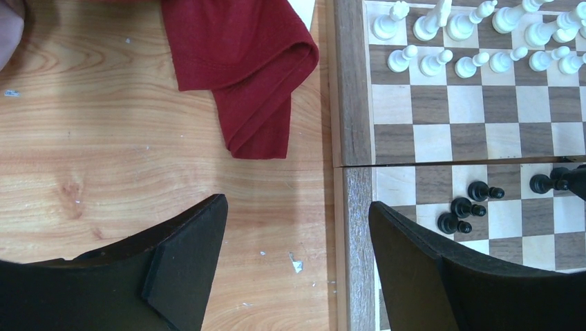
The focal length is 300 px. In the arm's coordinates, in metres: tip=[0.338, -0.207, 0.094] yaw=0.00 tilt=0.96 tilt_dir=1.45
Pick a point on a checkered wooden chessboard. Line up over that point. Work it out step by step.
Checkered wooden chessboard: at (491, 116)
Going straight down, the gripper lands at: (279, 200)
Offset right in the image: about 0.162 m
Offset up in the image: about 0.068 m
Image right, in the arm's axes = (cos(yaw), sin(yaw)) = (cos(0.00), sin(0.00)) = (1.000, 0.000)
Image up, in the arm's axes = (-sin(yaw), cos(yaw)) = (0.000, 1.000)
Move = offset right * image right + offset up * image up = 0.162 * (1.000, 0.000) + 0.068 * (0.000, 1.000) = (0.162, 0.068) m
Target = tip + move = (0.338, -0.207) + (0.162, 0.068) = (0.500, -0.139) m
Distance to move = sqrt(0.162^2 + 0.068^2) = 0.176 m
Lined up before moving (within 0.02 m)? 0.176 >= 0.02, so no
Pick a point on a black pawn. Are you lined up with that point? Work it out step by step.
Black pawn: at (481, 192)
Going straight down, the gripper lands at: (279, 200)
Offset right in the image: about 0.147 m
Offset up in the image: about 0.008 m
Image right, in the arm's axes = (cos(yaw), sin(yaw)) = (cos(0.00), sin(0.00)) = (1.000, 0.000)
Image up, in the arm's axes = (-sin(yaw), cos(yaw)) = (0.000, 1.000)
Move = offset right * image right + offset up * image up = 0.147 * (1.000, 0.000) + 0.008 * (0.000, 1.000) = (0.147, 0.008) m
Target = tip + move = (0.338, -0.207) + (0.147, 0.008) = (0.485, -0.199) m
Distance to move = sqrt(0.147^2 + 0.008^2) = 0.147 m
Lined up (within 0.02 m)? 0.147 >= 0.02, so no
